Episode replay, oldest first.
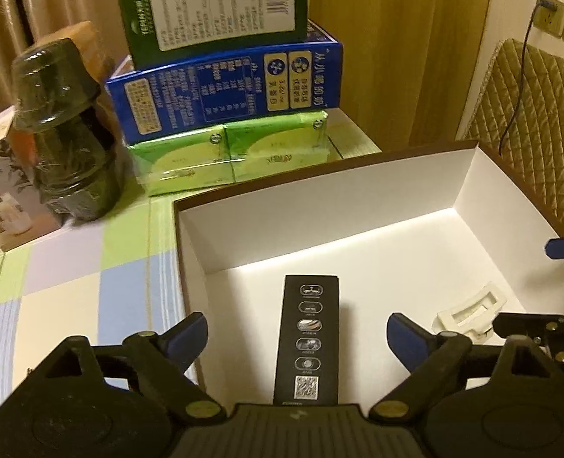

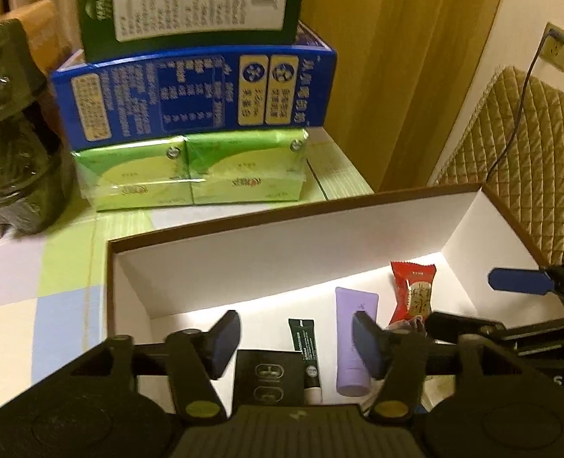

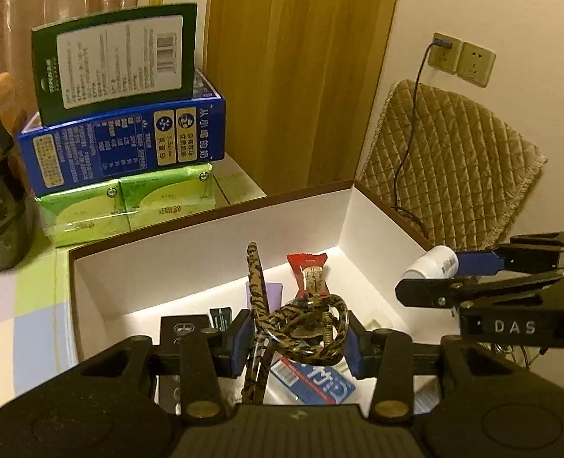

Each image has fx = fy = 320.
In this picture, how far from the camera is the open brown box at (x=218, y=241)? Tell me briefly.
Close to 0.343 m.

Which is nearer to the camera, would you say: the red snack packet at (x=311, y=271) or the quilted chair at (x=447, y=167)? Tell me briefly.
The red snack packet is closest.

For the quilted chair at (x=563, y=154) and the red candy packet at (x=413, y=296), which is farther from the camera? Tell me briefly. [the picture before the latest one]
The quilted chair is deeper.

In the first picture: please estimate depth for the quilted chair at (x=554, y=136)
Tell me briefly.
It's roughly 0.476 m from the lens.

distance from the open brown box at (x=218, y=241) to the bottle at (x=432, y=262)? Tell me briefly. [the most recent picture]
Straight line: 0.222 m.

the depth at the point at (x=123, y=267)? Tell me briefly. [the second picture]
0.211 m.

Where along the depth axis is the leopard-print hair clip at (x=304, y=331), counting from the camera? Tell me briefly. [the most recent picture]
It's roughly 0.148 m from the lens.

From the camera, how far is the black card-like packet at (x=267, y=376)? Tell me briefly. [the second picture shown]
Somewhere near 0.181 m.

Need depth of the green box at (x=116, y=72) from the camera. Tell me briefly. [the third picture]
It's roughly 0.306 m from the lens.

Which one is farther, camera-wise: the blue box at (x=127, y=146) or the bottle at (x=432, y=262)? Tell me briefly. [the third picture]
The blue box, it's more distant.

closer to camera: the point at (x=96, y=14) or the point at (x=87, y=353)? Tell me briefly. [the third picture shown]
the point at (x=87, y=353)

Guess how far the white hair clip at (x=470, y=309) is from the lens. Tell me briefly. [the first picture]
About 0.274 m from the camera.

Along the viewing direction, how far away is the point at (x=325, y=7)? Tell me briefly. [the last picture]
Roughly 0.581 m from the viewpoint.

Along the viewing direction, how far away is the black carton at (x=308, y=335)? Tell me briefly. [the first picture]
Close to 0.220 m.

